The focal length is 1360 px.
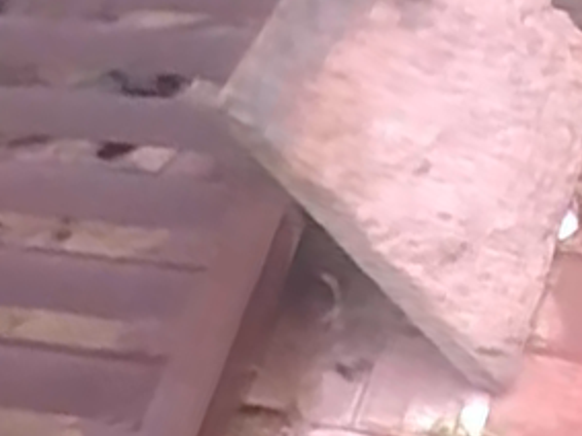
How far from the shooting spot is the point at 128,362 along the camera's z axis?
87.7cm

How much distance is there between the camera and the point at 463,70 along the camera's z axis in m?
1.028

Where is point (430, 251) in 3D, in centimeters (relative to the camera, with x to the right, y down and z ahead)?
(9.7, 2.4, 94.4)

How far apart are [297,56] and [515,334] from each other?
266 millimetres

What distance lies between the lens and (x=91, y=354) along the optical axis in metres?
0.902

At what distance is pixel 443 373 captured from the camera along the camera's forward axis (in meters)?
0.995

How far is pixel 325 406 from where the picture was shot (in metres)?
1.010

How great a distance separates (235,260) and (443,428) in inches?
7.84

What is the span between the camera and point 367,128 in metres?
0.927

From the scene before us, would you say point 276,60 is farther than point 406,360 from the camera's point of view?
No

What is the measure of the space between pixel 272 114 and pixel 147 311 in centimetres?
15.6

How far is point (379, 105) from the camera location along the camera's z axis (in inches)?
37.03

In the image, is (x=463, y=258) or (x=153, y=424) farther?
(x=463, y=258)

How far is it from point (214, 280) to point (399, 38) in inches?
8.99

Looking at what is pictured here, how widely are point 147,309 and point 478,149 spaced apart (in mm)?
269

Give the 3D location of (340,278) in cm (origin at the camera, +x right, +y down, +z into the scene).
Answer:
(3.9, 4.8, 107.8)

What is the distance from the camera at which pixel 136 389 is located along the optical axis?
86.4 cm

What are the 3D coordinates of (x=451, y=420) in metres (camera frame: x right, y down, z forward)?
(0.114, 0.144, 0.970)

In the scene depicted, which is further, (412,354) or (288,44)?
(412,354)

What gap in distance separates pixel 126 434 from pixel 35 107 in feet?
1.294

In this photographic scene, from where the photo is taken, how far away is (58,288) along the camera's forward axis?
96.5 cm
